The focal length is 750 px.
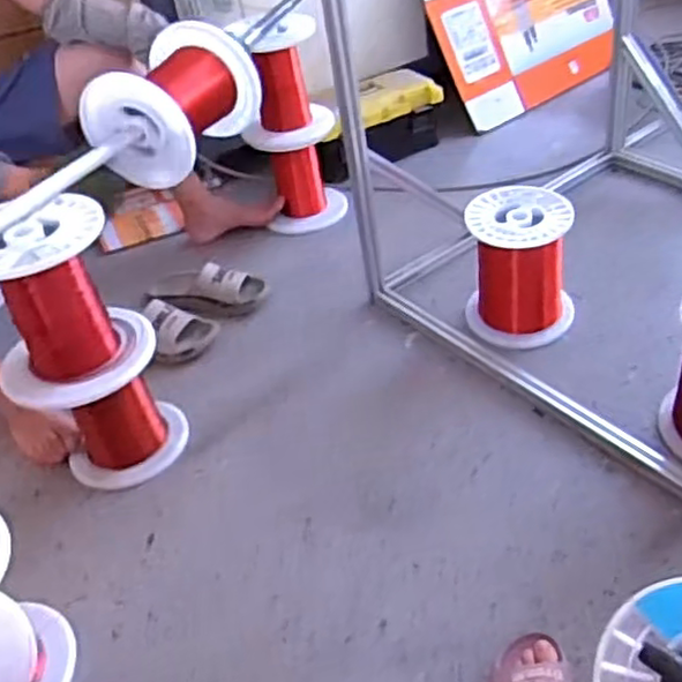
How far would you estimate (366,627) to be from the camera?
3.300 ft

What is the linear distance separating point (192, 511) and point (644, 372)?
2.519 ft

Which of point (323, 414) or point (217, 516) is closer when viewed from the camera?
point (217, 516)

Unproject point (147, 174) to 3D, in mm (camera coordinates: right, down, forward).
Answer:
(-312, -276, 1288)

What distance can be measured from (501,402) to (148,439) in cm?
58.1

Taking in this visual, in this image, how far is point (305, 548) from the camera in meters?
1.125

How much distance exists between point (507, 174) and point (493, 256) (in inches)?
25.01

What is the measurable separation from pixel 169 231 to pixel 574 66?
127.9 centimetres

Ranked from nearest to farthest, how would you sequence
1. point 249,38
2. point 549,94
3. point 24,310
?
point 24,310 → point 249,38 → point 549,94

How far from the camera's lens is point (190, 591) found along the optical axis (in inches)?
43.66

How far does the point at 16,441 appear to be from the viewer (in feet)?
4.429

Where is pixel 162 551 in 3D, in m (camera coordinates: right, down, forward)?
(-0.252, 0.304, 1.166)

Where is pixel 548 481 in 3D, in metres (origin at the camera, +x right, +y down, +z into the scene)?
(0.318, 0.214, 1.120)

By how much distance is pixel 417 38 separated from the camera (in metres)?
1.995

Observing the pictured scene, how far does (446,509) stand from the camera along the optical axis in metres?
1.136

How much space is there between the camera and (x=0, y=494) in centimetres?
127.4

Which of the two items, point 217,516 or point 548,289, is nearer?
point 217,516

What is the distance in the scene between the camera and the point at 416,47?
78.88 inches

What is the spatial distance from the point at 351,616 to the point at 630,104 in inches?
53.34

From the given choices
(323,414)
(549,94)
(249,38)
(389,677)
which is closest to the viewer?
(389,677)

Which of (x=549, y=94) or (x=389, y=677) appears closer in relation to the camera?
(x=389, y=677)

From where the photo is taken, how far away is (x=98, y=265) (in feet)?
5.537

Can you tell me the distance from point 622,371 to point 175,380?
2.551 ft
